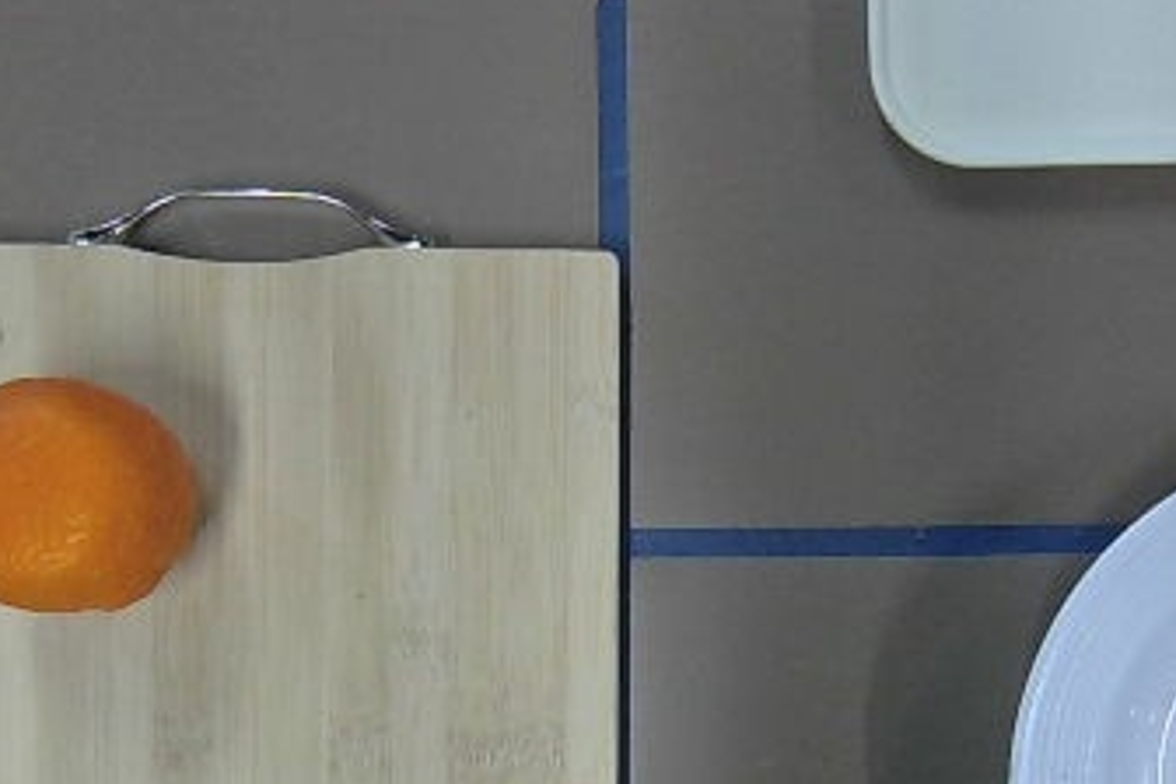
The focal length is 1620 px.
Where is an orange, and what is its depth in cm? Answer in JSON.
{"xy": [61, 484], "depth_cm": 45.9}
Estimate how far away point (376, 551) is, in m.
0.53
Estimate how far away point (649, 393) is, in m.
0.54
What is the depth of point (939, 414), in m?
0.54
